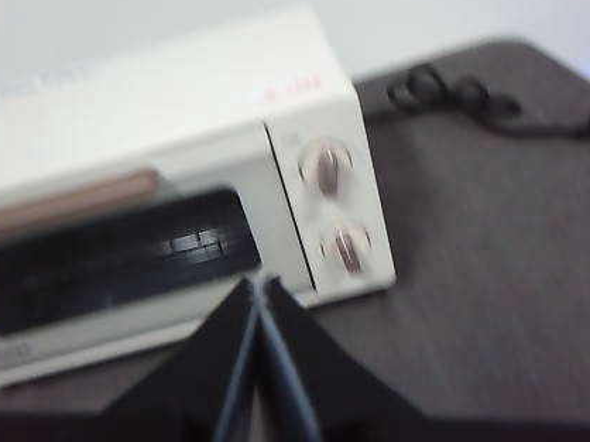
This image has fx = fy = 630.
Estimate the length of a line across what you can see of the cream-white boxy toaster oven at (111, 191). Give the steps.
Actual size: about 25.8 cm
Edge pixels: (80, 69), (151, 347)
Size in the image = sqrt((151 - 80)^2 + (347 - 69)^2) = 287 px
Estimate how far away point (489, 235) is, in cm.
57.4
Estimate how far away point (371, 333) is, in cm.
51.0
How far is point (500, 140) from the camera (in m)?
0.696
